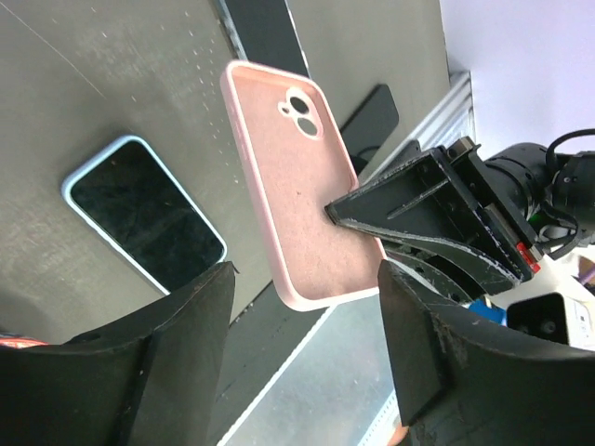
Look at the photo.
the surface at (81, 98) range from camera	27cm.
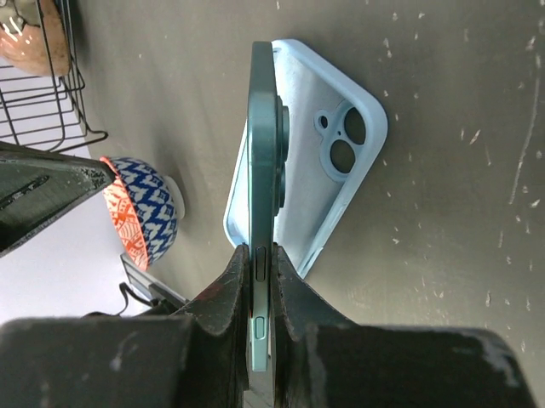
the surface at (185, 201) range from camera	34cm.
